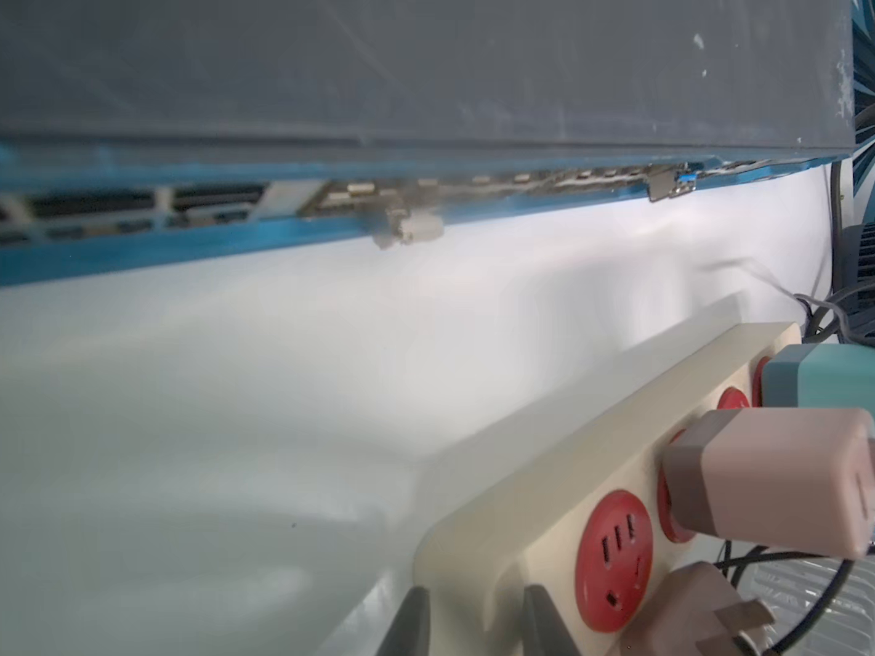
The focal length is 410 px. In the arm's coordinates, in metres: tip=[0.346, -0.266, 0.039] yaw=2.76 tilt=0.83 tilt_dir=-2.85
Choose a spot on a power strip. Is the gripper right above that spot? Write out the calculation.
Power strip: at (505, 542)
Where the gripper would land: (474, 602)
Offset right in the image ≈ 0.009 m
Offset up in the image ≈ 0.011 m
Image right, in the arm's axes = (cos(yaw), sin(yaw)) = (cos(2.76), sin(2.76)) = (-0.928, 0.372)
Image up, in the arm's axes = (-sin(yaw), cos(yaw)) = (-0.372, -0.928)
Move = offset right × image right + offset up × image up = 0.009 × (-0.928, 0.372) + 0.011 × (-0.372, -0.928) = (-0.012, -0.007) m
Goal = tip + move = (0.346, -0.266) + (-0.012, -0.007) = (0.334, -0.273) m
Distance to move = √((-0.012)² + (-0.007)²) = 0.014 m
Lined up (within 0.02 m)? 0.014 < 0.02, so yes
